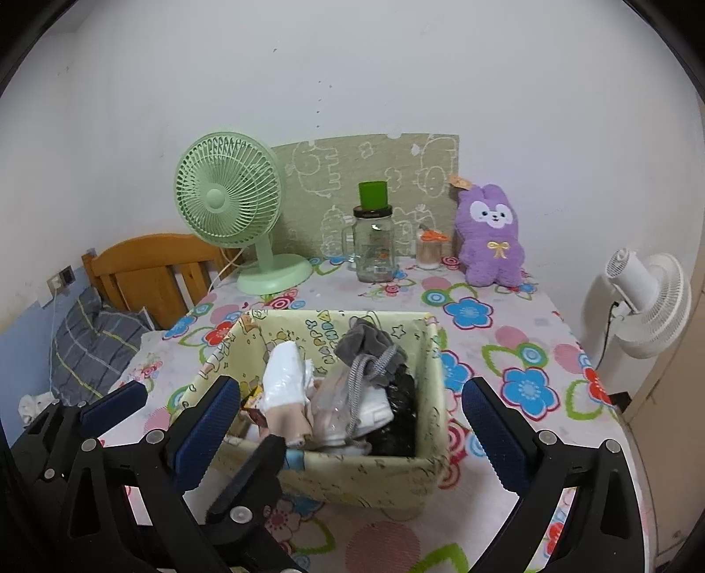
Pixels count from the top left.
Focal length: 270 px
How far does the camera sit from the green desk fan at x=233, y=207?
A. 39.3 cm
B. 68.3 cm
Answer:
A
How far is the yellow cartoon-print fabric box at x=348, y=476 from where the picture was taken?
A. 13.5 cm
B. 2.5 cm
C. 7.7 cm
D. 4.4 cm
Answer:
A
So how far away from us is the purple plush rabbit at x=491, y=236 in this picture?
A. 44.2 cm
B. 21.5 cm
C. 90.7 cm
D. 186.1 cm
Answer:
A
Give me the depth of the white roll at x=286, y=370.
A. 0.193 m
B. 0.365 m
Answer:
A
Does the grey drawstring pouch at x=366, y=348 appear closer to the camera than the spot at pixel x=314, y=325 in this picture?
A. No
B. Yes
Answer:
B
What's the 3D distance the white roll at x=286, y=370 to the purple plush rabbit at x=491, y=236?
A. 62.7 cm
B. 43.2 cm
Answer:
B
